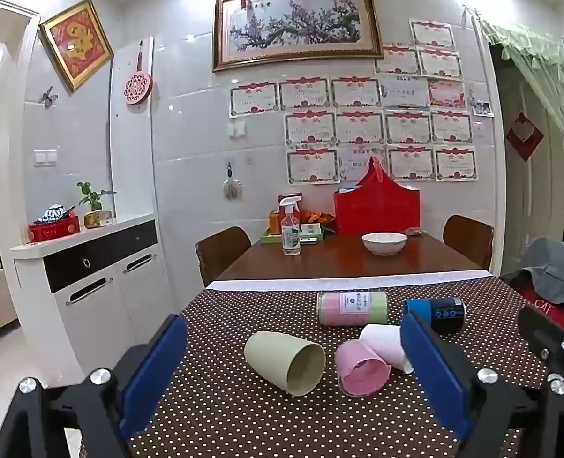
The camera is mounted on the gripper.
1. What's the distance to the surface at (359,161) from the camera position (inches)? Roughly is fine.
approximately 58 in
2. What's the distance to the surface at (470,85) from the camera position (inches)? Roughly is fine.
approximately 50 in
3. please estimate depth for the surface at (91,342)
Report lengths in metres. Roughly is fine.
approximately 1.03 m
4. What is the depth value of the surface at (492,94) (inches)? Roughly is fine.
approximately 49 in
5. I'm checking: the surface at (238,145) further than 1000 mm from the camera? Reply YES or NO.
YES
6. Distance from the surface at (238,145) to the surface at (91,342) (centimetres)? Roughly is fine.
approximately 130 cm
